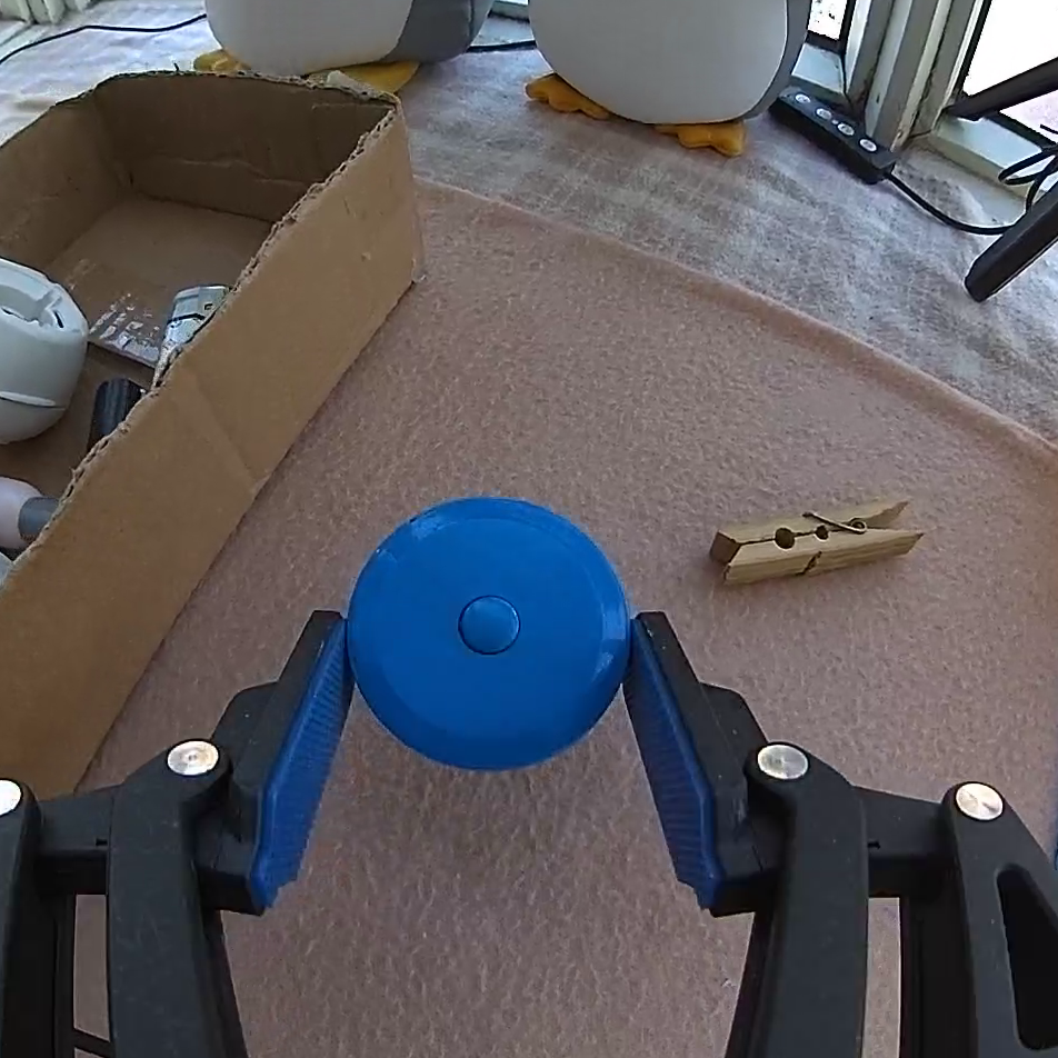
Along the camera's viewing axis, the round blue plastic disc seen at (485, 619) is 4.3 in out.
The cardboard box seen at (146, 188) appears at a camera distance of 10.3 in.
The breadth of the round blue plastic disc seen at (485, 619) is about 1.8 in.
